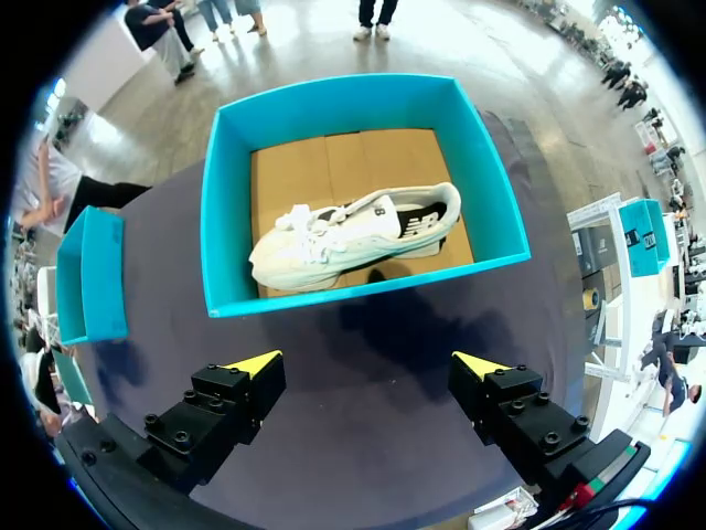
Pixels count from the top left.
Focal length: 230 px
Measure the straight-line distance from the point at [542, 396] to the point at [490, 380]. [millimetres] 23 millimetres.
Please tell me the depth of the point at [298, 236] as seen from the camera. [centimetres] 26.0 centimetres.
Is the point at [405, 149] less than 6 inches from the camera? No.
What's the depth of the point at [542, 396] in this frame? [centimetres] 5.4 centimetres.
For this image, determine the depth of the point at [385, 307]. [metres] 0.352 metres.
